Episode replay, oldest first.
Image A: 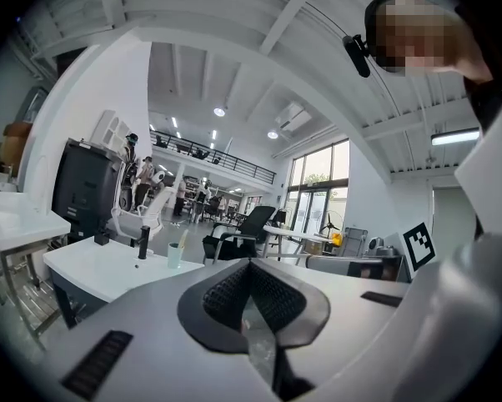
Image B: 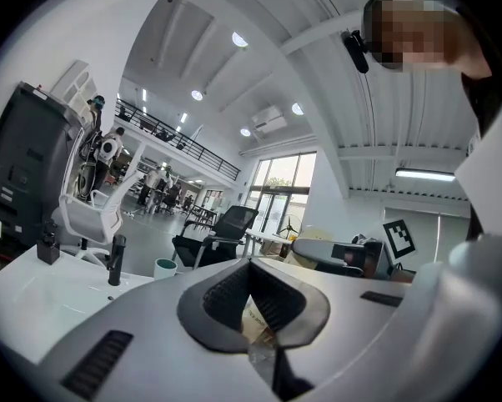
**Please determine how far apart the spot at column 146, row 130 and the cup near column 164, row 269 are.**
6.46 m

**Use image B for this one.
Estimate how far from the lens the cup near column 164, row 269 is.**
0.35 m

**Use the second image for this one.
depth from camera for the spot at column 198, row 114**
5.20 m

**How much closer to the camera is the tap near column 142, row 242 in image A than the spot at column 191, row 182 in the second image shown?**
5.40 m

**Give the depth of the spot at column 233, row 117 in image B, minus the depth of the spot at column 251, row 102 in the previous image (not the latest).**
0.77 m

